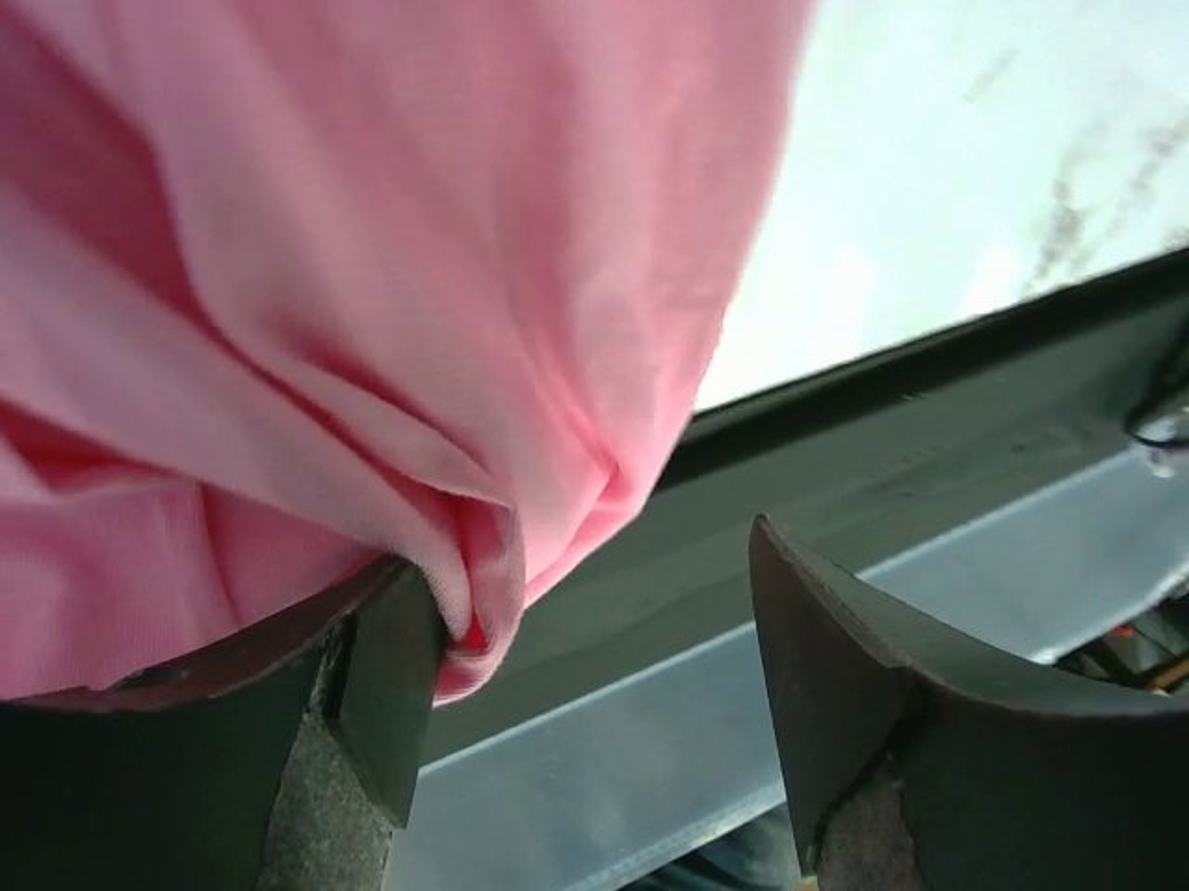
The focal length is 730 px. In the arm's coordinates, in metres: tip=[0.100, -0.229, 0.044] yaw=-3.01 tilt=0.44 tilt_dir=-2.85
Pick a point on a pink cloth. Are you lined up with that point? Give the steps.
Pink cloth: pixel (368, 277)
Where the gripper would land: (575, 502)
Offset right in the picture ≈ -0.026 m
Offset up in the picture ≈ 0.052 m
Picture right, in the arm's axes = (cos(yaw), sin(yaw)) = (cos(-3.01), sin(-3.01)) = (-0.991, -0.131)
Picture up, in the arm's axes = (-sin(yaw), cos(yaw)) = (0.131, -0.991)
Move = offset right × picture right + offset up × picture up = -0.026 × (-0.991, -0.131) + 0.052 × (0.131, -0.991) = (0.033, -0.048) m
Target = tip + move = (0.100, -0.229) + (0.033, -0.048) = (0.133, -0.277) m
Distance to move = √(0.033² + (-0.048)²) = 0.058 m
Lined up (within 0.02 m)? 0.058 ≥ 0.02, so no
